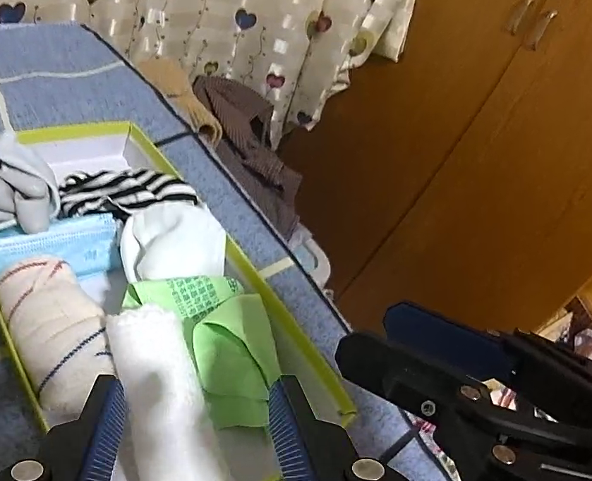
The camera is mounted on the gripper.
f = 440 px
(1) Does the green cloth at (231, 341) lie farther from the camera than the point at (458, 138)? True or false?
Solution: false
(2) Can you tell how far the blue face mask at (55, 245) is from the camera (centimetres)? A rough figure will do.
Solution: Estimated at 22 cm.
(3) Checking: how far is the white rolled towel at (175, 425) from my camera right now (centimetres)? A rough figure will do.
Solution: About 18 cm.
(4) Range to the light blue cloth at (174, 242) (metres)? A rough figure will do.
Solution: 0.24 m from the camera.
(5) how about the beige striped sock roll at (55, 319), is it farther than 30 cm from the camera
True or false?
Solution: false
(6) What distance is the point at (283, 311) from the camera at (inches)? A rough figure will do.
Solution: Estimated at 10 in.
